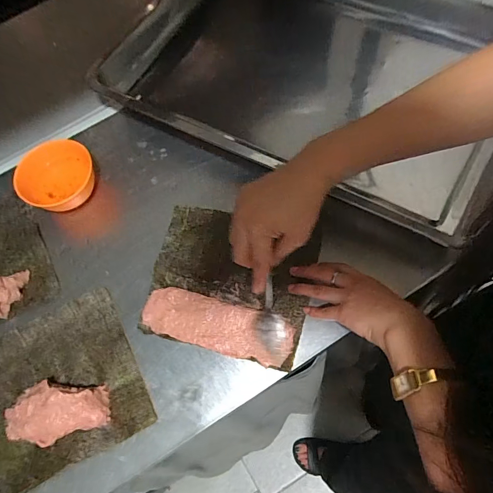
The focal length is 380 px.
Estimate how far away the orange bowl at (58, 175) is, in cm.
52.5
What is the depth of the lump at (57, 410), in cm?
42.5
